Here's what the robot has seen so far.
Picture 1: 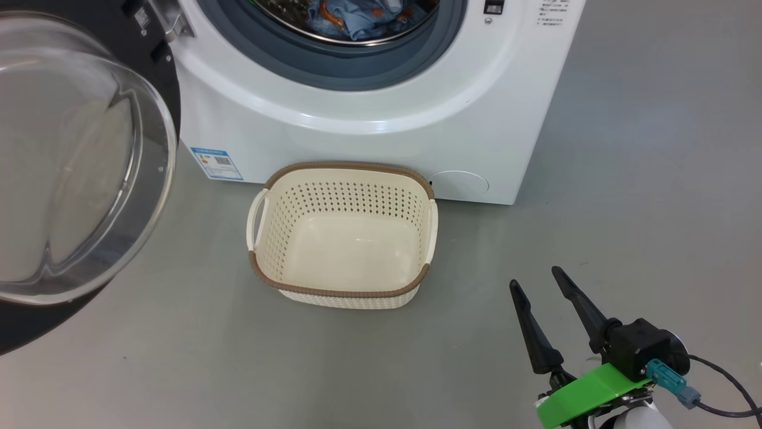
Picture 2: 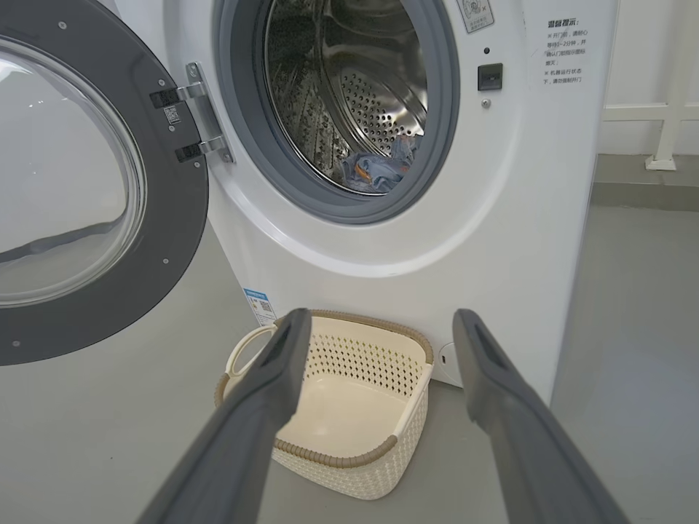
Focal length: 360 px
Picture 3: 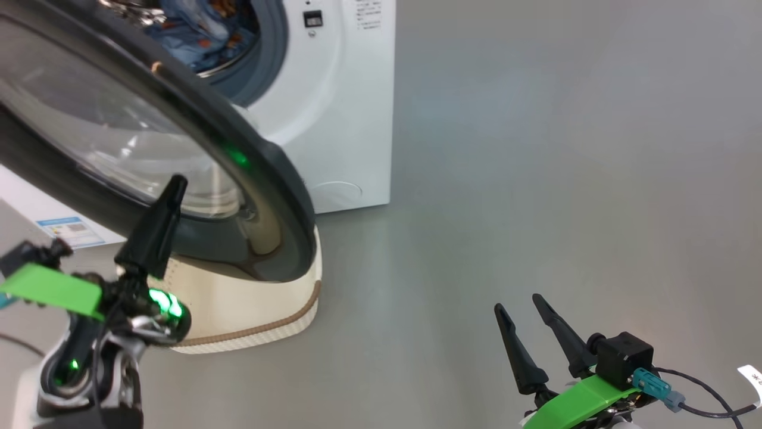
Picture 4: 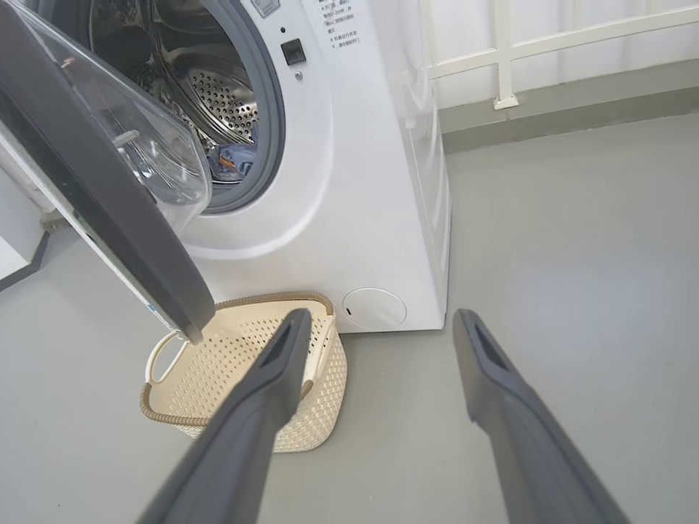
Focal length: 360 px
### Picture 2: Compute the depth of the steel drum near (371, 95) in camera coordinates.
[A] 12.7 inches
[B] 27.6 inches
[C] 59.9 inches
B

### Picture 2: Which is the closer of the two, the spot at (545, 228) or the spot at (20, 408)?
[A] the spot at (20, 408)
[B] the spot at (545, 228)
B

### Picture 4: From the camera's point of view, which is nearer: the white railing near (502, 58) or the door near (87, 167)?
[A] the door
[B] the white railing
A

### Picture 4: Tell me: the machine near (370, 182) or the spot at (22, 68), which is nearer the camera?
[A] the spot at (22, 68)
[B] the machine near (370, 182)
A

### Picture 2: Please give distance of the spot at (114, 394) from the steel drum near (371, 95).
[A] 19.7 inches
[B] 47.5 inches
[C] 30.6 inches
C

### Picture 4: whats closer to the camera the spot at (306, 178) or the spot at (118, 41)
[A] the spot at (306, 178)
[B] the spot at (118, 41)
A

